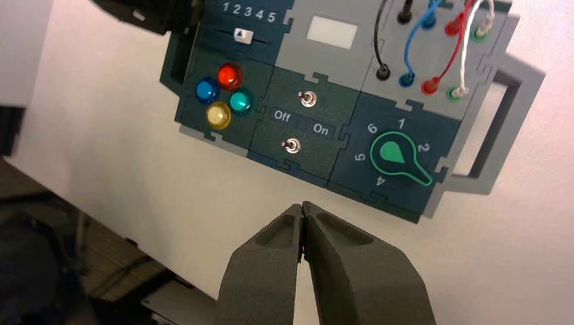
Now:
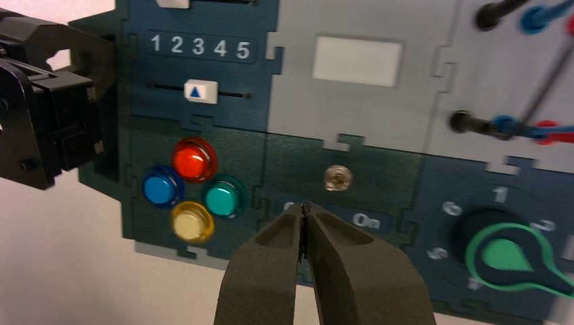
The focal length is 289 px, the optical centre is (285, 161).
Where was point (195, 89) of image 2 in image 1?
[240, 31]
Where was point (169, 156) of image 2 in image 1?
[216, 71]
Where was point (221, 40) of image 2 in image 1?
[261, 10]
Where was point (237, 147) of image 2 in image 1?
[256, 73]
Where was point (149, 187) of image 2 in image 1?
[199, 88]
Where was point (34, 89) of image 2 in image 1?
out of view
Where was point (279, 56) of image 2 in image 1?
[290, 23]
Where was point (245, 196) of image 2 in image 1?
[253, 103]
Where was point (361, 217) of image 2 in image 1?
[317, 126]
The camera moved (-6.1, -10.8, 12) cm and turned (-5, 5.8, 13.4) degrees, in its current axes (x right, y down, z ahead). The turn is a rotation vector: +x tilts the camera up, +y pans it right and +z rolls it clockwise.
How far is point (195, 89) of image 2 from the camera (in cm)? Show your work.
Same point in image 1: (240, 31)
Lens distortion: small
With the camera's turn undone = (240, 31) rotated by (5, -5.8, -13.4) degrees = (173, 14)
Parallax in y = 14 - 89 = -75 px
Pixels from centre = 14 - 161 = -147 px
Depth = (focal length · move down - pixels from centre · move ahead) / parallax = (289 · (-10.8) - (-147) · 12) / (-75) = (-3121.2 - (-1764)) / (-75) = -1357.2 / (-75) = 18.1 cm
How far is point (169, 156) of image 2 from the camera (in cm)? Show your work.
Same point in image 1: (216, 71)
Lens distortion: small
With the camera's turn undone = (216, 71) rotated by (5, -5.8, -13.4) degrees = (158, 63)
Parallax in y = 63 - 156 = -93 px
Pixels from centre = 63 - 161 = -98 px
Depth = (focal length · move down - pixels from centre · move ahead) / parallax = (289 · (-10.8) - (-98) · 12) / (-93) = (-3121.2 - (-1176)) / (-93) = -1945.2 / (-93) = 20.9 cm
